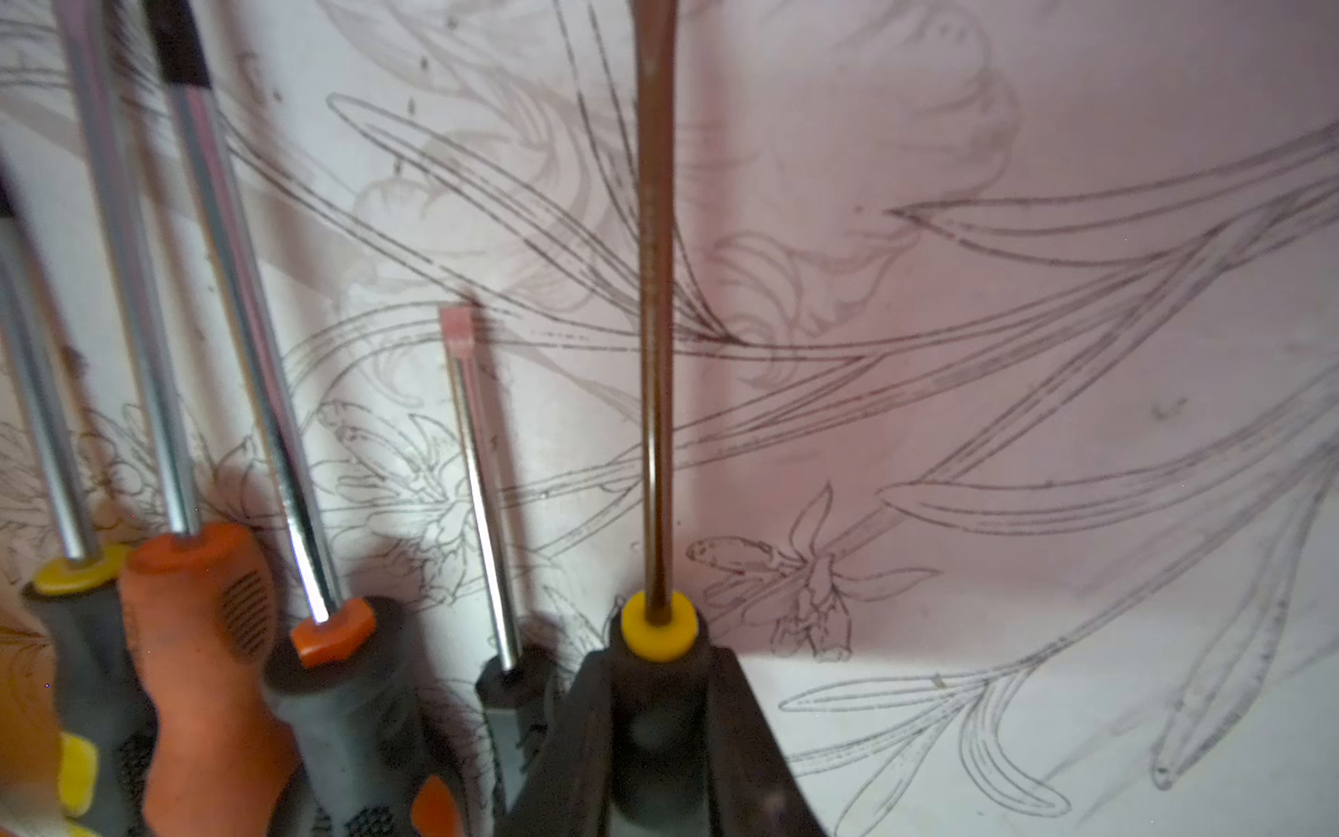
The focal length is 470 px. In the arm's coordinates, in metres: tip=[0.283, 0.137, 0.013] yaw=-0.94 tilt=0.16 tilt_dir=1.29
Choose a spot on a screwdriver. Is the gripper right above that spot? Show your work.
Screwdriver: at (104, 707)
Spot straight below the gripper: (661, 679)
Offset right in the image ≈ -0.121 m
Offset up in the image ≈ -0.011 m
Image right, in the arm's axes = (cos(yaw), sin(yaw)) = (cos(-0.94), sin(-0.94)) = (0.590, -0.808)
Image up, in the arm's axes = (-sin(yaw), cos(yaw)) = (0.808, 0.590)
Move = offset right * image right + offset up * image up = -0.121 * (0.590, -0.808) + (-0.011) * (0.808, 0.590) = (-0.080, 0.091) m
New position = tip + move = (0.283, 0.137) + (-0.080, 0.091) = (0.203, 0.228) m
Length of the move = sqrt((-0.080)^2 + 0.091^2) = 0.121 m
Lined up (within 0.02 m)? 0.121 >= 0.02, so no
